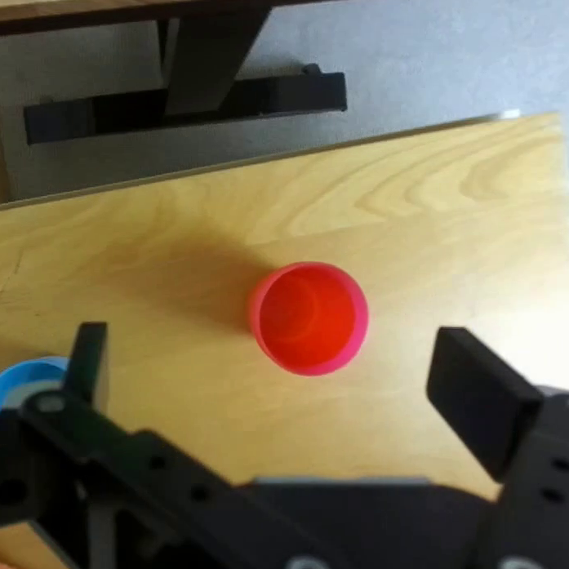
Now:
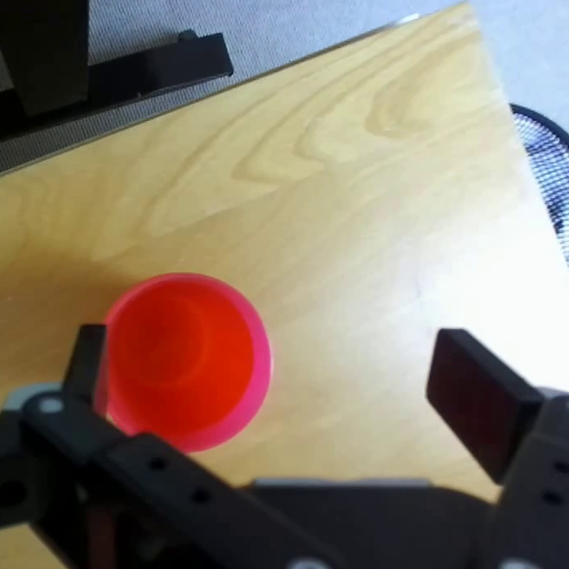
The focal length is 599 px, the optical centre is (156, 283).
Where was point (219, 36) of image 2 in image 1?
[341, 75]
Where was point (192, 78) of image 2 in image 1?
[308, 107]
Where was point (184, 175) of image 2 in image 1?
[321, 197]
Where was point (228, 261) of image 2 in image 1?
[340, 264]
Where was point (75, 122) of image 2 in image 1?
[197, 126]
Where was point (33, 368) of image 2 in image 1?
[189, 310]
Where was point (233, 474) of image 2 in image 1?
[311, 415]
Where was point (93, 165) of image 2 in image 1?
[259, 178]
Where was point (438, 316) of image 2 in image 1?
[485, 336]
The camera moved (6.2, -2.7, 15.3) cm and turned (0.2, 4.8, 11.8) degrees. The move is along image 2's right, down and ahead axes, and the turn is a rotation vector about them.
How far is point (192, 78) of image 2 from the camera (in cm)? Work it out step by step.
Same point in image 1: (308, 107)
Lens distortion: small
With the camera's turn undone = (308, 107) rotated by (-0.2, -4.8, -11.8) degrees = (218, 90)
Parallax in x = 218 - 192 = 26 px
Pixels from centre = 218 - 156 = 62 px
Depth = (focal length × move right - pixels from centre × move ahead) / parallax = (599 × 6.2 - 62 × 15.3) / 26 = (3713.8 - 948.6) / 26 = 2765.2 / 26 = 106.4 cm
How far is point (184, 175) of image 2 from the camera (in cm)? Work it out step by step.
Same point in image 1: (321, 197)
Lens distortion: small
With the camera's turn undone = (321, 197) rotated by (-0.2, -4.8, -11.8) degrees = (248, 174)
Parallax in x = 248 - 184 = 64 px
Pixels from centre = 248 - 156 = 92 px
Depth = (focal length × move right - pixels from centre × move ahead) / parallax = (599 × 6.2 - 92 × 15.3) / 64 = (3713.8 - 1407.6) / 64 = 2306.2 / 64 = 36.0 cm
